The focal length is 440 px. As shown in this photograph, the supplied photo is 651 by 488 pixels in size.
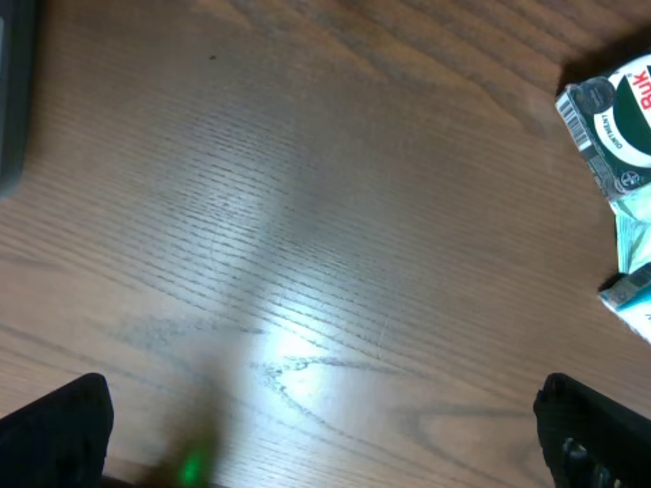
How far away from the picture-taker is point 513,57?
0.774ft

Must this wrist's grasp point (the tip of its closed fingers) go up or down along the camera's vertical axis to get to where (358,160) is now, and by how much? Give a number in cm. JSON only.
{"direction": "up", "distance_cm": 8.3}

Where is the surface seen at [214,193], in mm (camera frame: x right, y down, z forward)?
(-67, -31, 266)

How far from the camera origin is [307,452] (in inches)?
13.76

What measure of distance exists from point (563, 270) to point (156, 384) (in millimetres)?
295

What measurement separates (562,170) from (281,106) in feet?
0.550

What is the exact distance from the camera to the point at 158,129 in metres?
0.252

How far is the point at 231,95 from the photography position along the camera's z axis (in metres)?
0.244

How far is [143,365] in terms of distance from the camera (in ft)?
1.040

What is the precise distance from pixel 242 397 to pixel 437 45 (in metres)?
0.269

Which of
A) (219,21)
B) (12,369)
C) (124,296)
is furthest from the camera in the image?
(12,369)

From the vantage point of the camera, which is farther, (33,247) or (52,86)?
(33,247)

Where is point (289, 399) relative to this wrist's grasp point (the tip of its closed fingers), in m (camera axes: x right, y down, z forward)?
(-0.025, 0.082, 0.233)

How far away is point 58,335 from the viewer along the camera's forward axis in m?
0.307

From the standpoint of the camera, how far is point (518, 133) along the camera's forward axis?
0.825ft

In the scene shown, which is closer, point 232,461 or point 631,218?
point 631,218

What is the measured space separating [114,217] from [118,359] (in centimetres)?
11.1

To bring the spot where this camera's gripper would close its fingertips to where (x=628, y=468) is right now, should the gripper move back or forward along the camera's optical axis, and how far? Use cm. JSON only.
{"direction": "back", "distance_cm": 2.6}

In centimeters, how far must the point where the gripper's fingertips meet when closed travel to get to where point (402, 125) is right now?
19.1

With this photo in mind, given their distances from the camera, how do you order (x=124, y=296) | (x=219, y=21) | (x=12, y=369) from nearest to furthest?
(x=219, y=21)
(x=124, y=296)
(x=12, y=369)

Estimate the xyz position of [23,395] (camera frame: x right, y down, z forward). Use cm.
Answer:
(-23.1, 11.6, 32.9)

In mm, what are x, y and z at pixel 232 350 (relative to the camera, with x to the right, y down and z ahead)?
(-66, 75, 311)

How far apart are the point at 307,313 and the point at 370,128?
0.129 metres

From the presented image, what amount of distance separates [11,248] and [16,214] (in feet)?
0.084

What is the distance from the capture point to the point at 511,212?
270 millimetres

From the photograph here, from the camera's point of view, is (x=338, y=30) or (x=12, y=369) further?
(x=12, y=369)

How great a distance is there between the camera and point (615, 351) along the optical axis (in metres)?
0.309
